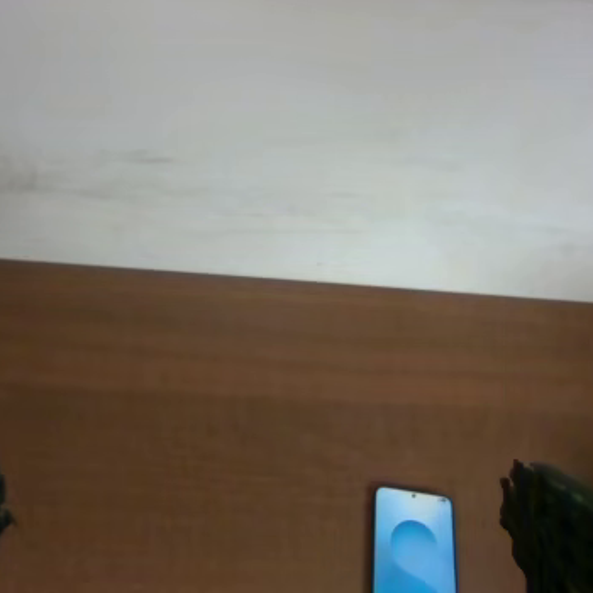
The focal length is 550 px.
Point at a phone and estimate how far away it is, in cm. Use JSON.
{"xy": [415, 571], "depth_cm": 48.5}
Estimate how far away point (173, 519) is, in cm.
49.5
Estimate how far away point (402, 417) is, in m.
0.58
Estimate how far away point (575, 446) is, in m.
0.58
